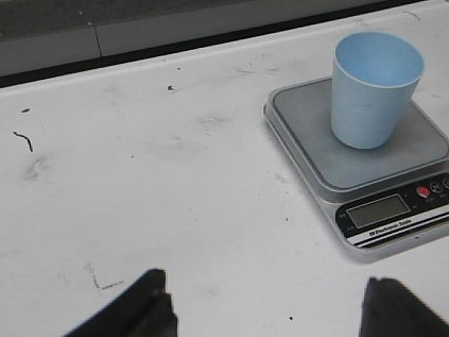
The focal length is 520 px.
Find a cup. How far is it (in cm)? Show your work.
Location: (378, 67)
Edge pixels: (374, 146), (379, 32)
Apparent size = √((379 - 374)² + (146 - 32)²) = 114 px
Actual size ≈ 10.0 cm
Depth = focal length · actual size / apparent size = 520 · 10.0 / 114 = 45.6 cm
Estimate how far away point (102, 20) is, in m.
0.552
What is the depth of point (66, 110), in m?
0.541
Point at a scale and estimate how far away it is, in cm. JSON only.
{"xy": [390, 198], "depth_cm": 46.3}
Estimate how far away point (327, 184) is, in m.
0.450
